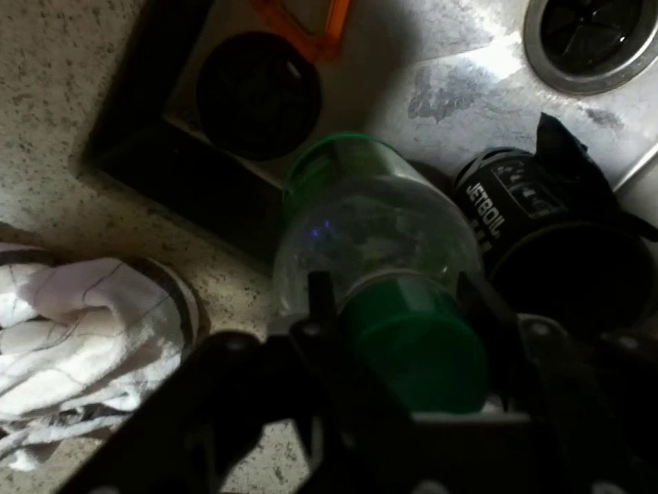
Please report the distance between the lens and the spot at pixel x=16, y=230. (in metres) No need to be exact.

0.34

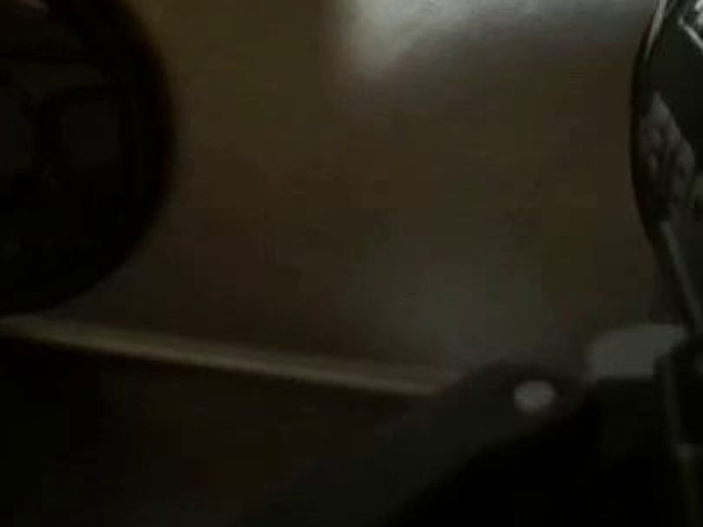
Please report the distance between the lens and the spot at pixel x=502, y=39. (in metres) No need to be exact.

0.32

